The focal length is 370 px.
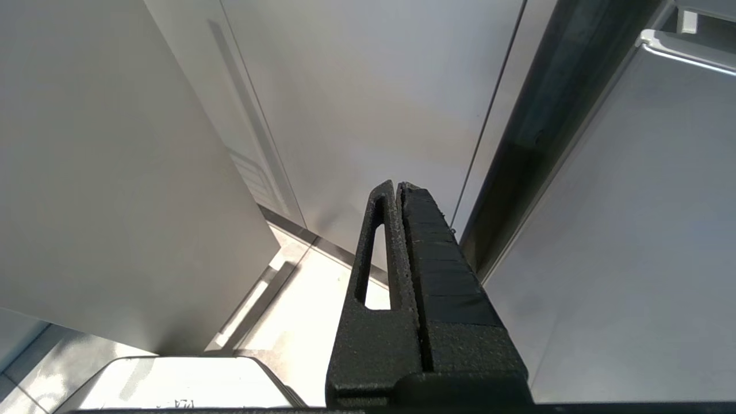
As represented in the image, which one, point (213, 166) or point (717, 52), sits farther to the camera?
point (213, 166)

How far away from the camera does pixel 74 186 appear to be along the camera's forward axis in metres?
0.37

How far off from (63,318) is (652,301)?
0.61m

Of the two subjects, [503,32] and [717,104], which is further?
[503,32]

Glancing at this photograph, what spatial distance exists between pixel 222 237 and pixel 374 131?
366 millimetres

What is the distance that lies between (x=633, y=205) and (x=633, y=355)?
199 mm

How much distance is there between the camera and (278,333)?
86.9 cm

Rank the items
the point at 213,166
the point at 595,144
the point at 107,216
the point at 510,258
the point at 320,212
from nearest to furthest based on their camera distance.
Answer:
the point at 595,144 → the point at 510,258 → the point at 107,216 → the point at 213,166 → the point at 320,212

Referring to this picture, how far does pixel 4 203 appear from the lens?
0.33m

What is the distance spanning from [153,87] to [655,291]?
1.666ft

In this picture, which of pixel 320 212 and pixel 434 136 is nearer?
pixel 434 136

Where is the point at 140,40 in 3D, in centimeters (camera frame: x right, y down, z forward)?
(-22.8, -17.1, 36.3)

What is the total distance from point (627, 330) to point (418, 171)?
0.868ft

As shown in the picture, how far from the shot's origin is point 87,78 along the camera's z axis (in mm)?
338

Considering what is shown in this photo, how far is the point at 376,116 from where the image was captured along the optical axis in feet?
1.35

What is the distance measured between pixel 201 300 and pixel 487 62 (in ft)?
2.06

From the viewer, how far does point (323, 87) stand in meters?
0.42

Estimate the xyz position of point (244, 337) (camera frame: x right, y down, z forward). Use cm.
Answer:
(-29.4, 30.7, 87.0)

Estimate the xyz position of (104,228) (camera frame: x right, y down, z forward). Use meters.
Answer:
(-0.309, 0.023, 0.426)

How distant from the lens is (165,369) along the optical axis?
1.906ft

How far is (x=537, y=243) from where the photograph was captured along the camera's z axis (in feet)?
0.98

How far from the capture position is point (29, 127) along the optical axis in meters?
0.32

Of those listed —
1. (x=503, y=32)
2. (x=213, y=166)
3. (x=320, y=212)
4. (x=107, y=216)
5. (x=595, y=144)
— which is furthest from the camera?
(x=320, y=212)
